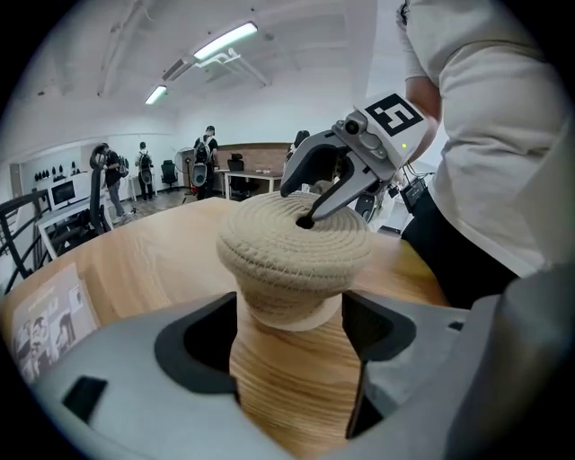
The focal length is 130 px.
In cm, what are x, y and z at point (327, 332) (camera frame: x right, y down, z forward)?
(4.6, 13.1, 13.9)

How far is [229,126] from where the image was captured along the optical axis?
2.790 meters

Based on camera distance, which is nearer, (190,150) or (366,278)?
(366,278)

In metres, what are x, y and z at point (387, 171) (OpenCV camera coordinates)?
(0.114, -0.065, 0.132)

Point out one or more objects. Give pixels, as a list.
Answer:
- round woven box [287, 310]

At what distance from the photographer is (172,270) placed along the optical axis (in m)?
0.178

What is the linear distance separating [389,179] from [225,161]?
404.1cm

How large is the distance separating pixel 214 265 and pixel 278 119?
3.188 metres

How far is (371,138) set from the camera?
0.418ft

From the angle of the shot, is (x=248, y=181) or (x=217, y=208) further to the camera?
(x=248, y=181)

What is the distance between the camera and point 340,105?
190.7 cm

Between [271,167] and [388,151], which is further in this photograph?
[271,167]

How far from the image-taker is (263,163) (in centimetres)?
293.6

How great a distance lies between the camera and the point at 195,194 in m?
3.578

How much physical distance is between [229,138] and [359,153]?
388.1 cm

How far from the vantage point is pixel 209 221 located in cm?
35.1

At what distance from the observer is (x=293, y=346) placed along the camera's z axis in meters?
0.124

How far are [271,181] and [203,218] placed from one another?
78.68 inches
